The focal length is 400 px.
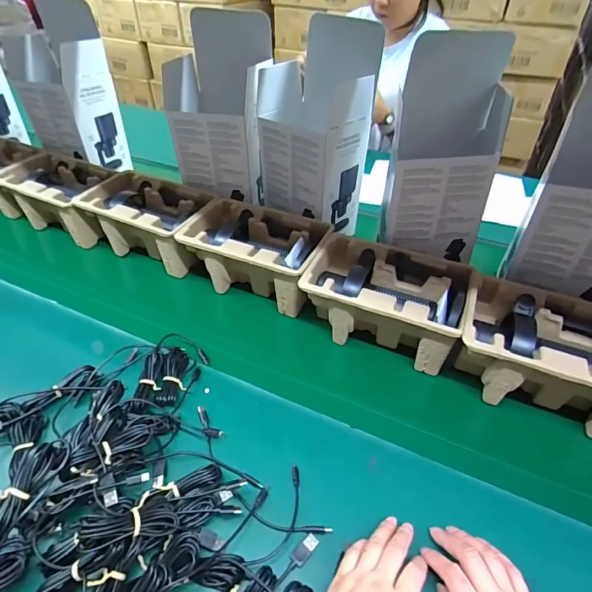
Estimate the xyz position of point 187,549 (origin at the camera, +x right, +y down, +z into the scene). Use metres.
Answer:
(-0.099, 0.232, 0.362)

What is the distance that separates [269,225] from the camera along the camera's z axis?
2.246 ft

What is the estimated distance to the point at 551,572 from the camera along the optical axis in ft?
1.29

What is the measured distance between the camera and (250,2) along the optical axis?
1.78 meters

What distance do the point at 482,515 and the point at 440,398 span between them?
16.2cm

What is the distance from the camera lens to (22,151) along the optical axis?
34.68 inches

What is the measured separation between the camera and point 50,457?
1.389 feet

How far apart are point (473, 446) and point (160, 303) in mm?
588

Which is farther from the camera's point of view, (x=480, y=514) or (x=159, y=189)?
(x=159, y=189)

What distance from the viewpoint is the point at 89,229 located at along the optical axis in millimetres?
760

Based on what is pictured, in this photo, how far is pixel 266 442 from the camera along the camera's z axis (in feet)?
1.62

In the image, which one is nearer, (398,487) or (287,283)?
(398,487)

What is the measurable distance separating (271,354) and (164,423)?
24.1 cm

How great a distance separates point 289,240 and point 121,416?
0.35 meters

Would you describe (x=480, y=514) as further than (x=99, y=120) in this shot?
No

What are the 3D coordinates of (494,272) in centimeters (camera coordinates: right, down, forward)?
(37.3, -4.4, 74.6)

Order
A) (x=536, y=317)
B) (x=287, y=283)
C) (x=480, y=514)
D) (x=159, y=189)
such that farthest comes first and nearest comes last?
(x=159, y=189)
(x=287, y=283)
(x=536, y=317)
(x=480, y=514)

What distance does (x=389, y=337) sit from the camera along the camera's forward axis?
591 millimetres

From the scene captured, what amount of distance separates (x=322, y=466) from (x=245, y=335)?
29.8 cm

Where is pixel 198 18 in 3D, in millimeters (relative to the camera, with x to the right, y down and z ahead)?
(-171, -485, 694)

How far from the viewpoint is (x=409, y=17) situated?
104.2 centimetres

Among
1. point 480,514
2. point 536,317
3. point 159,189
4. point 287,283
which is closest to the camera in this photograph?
point 480,514

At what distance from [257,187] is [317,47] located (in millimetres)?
261
